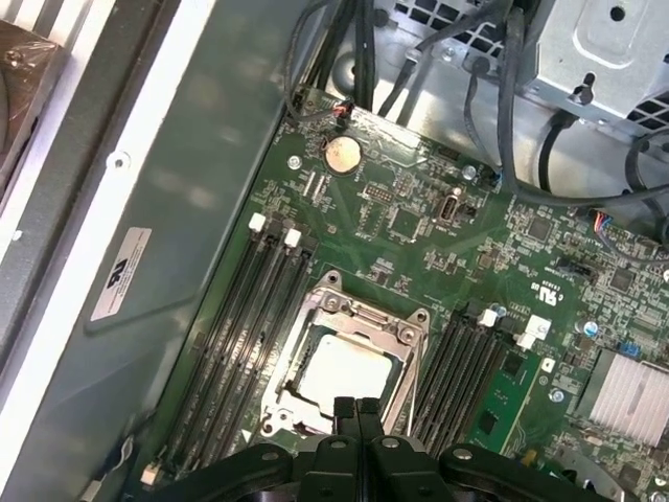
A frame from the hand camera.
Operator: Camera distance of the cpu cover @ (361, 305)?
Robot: From the look of it, the cpu cover @ (361, 305) is 23.3 cm from the camera.
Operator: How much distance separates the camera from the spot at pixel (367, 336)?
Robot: The z-distance from the camera to the spot at pixel (367, 336) is 23.2 cm.
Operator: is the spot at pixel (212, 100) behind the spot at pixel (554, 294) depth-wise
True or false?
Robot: False.
